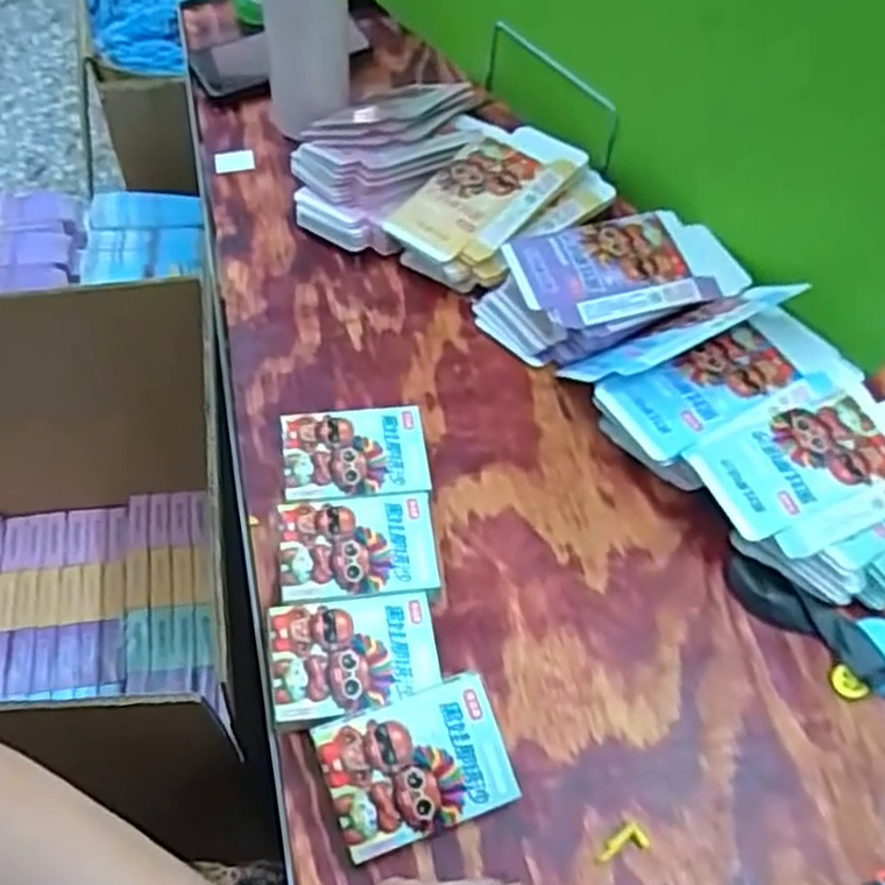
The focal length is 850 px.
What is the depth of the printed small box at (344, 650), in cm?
47.8
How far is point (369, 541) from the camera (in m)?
0.500
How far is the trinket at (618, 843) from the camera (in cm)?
43.5
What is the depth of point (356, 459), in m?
0.537
